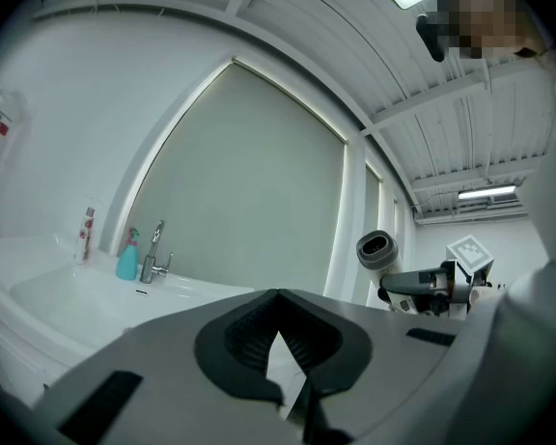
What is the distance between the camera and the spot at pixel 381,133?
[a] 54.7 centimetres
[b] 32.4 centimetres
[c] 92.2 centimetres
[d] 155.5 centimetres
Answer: [d]
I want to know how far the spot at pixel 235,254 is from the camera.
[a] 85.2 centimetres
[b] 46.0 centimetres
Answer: [a]
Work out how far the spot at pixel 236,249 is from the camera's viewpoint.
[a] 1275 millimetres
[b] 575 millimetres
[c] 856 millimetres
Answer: [c]
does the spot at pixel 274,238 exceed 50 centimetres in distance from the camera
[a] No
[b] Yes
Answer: [b]
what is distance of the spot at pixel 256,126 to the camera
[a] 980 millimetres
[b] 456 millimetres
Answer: [a]
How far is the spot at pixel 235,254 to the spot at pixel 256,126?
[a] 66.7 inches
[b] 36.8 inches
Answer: [b]
